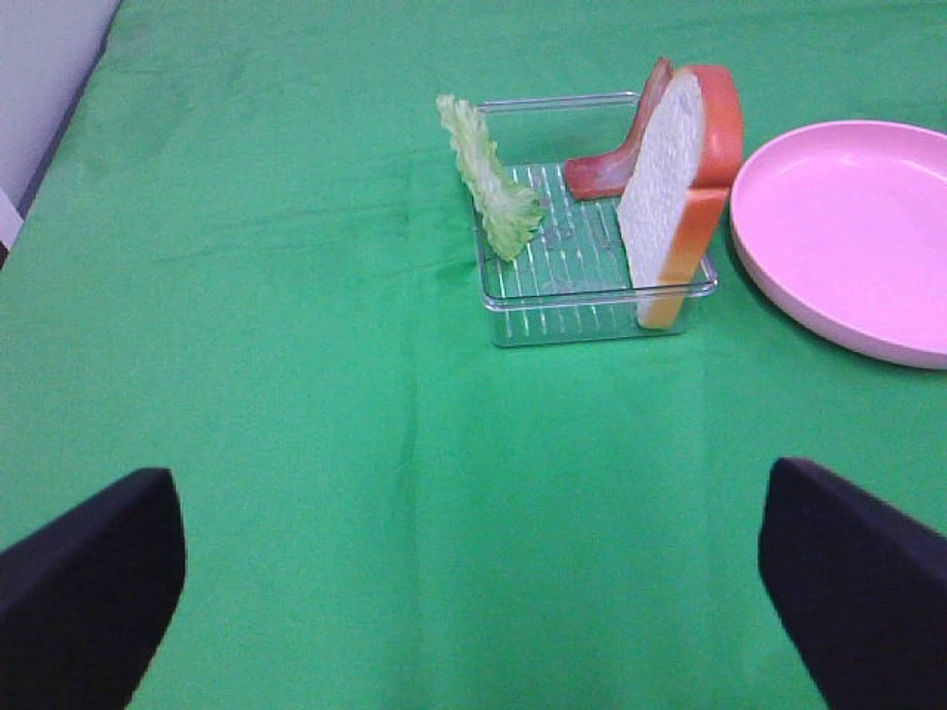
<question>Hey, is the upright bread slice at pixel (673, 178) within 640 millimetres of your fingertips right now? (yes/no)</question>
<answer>Yes.</answer>
